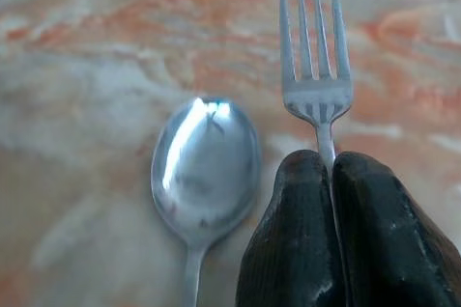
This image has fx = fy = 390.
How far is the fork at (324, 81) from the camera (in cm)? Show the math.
Physical size ≈ 2.5 cm
Endpoints: (282, 87), (351, 78)
Size in the image = √((351 − 282)² + (87 − 78)²) = 70 px
Distance from the camera = focal length × physical size / size in the image = 390 × 2.5 / 70 = 13.9 cm
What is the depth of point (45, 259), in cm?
13.1
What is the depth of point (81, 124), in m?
0.176
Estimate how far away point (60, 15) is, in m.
0.242
